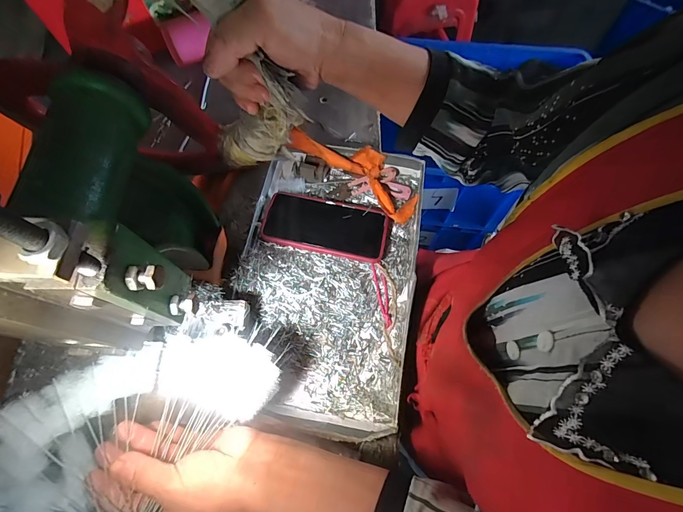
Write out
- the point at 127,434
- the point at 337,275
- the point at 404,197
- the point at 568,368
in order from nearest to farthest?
1. the point at 568,368
2. the point at 127,434
3. the point at 337,275
4. the point at 404,197

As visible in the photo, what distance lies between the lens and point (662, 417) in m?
0.149

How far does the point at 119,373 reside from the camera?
312mm

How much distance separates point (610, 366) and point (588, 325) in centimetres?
2.7

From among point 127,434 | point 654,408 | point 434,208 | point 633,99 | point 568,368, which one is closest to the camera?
point 654,408

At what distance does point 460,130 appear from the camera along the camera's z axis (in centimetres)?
33.2

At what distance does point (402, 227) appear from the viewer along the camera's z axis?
48.5cm

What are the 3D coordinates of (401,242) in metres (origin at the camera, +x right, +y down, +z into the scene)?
(0.081, -0.018, 0.475)

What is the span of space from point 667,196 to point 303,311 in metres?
0.340

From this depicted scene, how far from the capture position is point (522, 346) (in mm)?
238

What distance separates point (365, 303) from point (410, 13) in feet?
3.074

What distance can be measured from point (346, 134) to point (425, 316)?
0.303 m

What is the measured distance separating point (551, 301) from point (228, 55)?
263 mm

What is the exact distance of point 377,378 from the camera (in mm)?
409

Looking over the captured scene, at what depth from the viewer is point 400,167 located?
0.508 m

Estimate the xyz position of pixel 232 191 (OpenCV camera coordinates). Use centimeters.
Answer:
(-15.7, -9.2, 50.5)

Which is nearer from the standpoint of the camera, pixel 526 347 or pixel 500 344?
pixel 526 347

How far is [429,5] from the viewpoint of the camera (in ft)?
3.190

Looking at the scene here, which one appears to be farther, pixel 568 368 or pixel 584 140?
pixel 584 140

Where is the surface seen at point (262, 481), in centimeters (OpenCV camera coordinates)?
(-5.8, 16.4, 25.6)

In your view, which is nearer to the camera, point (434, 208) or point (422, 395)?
point (422, 395)

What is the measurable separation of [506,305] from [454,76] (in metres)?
0.201

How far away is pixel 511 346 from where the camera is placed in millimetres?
250
